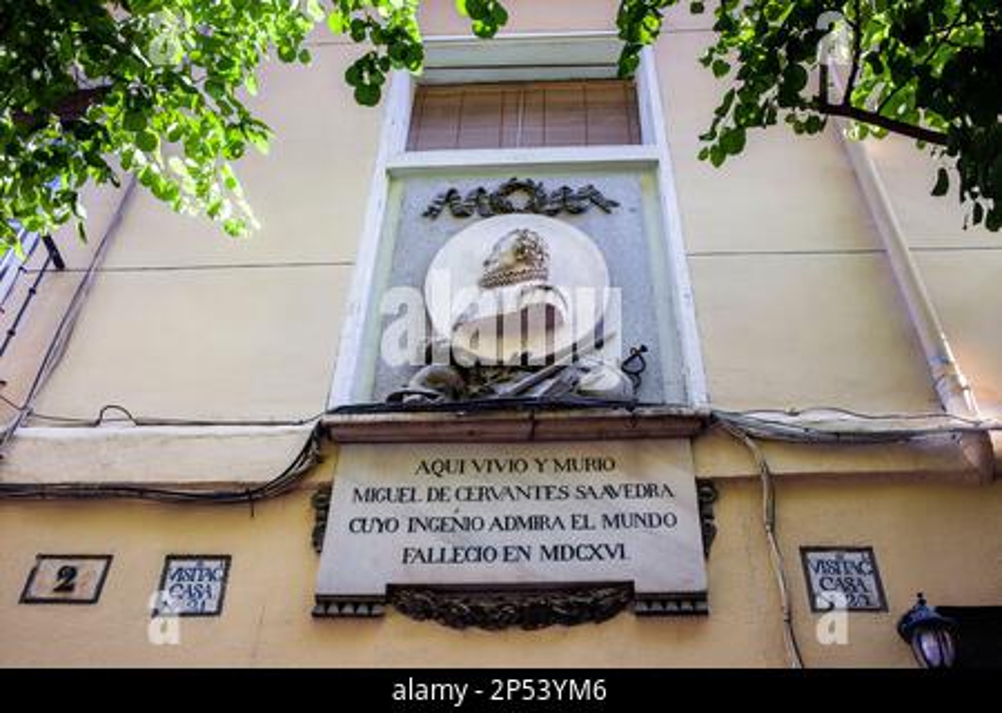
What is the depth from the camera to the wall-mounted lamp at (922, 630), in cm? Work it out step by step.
Edge pixels: (903, 613), (953, 664)
Physical size across the view ~ 32.0 cm
Size in pixels = sqrt((953 - 903)**2 + (664 - 613)**2) = 71 px
Focal length ~ 880 px
Depth = focal length * physical size / size in pixels = 880 * 32.0 / 71 = 396.6 cm
